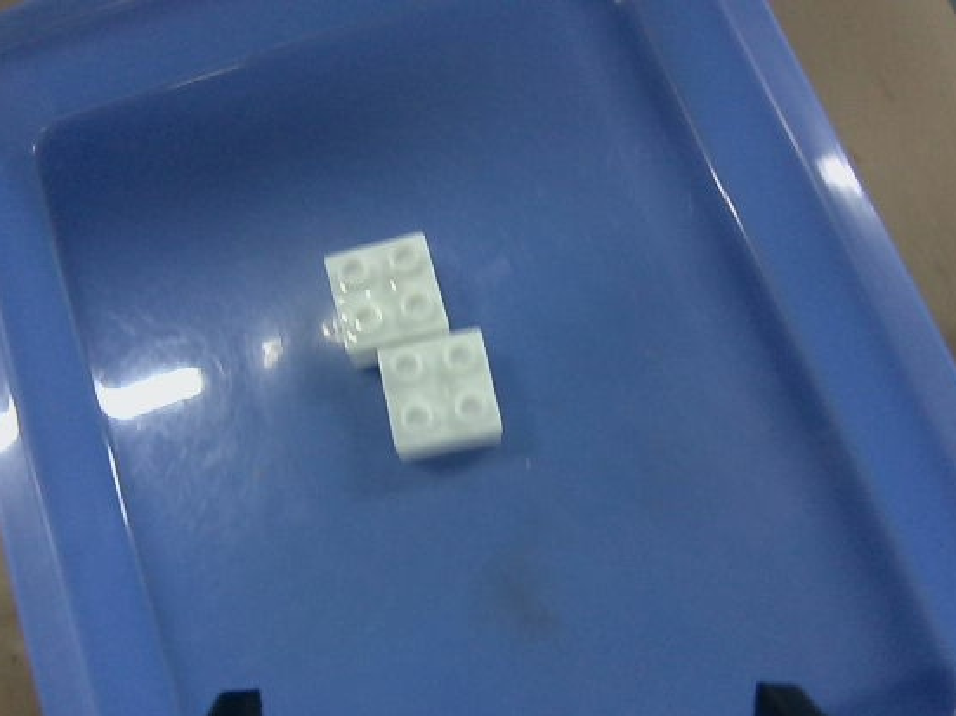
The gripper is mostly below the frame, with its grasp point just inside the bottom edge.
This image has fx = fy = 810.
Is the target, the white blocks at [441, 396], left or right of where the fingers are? left
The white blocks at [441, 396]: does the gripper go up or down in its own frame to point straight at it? up
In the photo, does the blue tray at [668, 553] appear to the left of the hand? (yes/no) No
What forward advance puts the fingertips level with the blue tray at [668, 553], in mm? 83
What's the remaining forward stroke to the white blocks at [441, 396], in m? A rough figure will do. 0.08
